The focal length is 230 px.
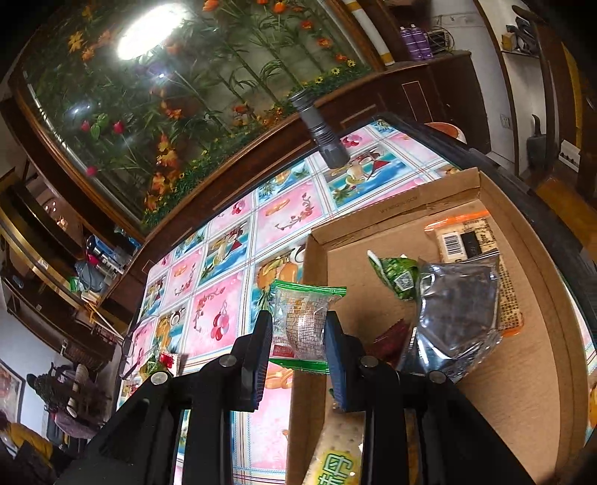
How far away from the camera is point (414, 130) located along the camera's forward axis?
12.69 inches

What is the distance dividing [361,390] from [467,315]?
0.083 metres

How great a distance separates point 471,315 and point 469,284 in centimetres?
2.0

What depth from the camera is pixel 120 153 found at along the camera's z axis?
971 millimetres

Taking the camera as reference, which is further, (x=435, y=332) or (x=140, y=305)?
(x=140, y=305)

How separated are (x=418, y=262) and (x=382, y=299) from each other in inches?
2.05

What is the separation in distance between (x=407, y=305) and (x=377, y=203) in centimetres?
10.5

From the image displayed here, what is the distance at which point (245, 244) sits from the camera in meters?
0.401

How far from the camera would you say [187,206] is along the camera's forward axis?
1.210 metres

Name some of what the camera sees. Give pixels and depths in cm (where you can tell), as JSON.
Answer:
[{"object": "dark red wrapper", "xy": [388, 340], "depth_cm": 13.9}, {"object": "big silver foil bag", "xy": [455, 313], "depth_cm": 10.5}, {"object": "barcode", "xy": [454, 245], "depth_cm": 15.7}, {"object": "small green packet", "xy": [397, 272], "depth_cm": 15.4}, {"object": "flat brown cardboard box", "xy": [529, 358]}]

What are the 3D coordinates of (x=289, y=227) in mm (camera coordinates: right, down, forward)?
(-8, -46, 351)

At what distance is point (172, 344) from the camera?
1.135 feet

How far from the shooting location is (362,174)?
1.100 ft

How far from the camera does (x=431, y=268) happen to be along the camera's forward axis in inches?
5.12

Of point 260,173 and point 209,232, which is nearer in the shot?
point 209,232

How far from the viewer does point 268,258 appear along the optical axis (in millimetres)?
333

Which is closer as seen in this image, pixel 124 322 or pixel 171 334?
pixel 171 334

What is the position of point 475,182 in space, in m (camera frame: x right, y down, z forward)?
(0.185, -0.077, 0.171)
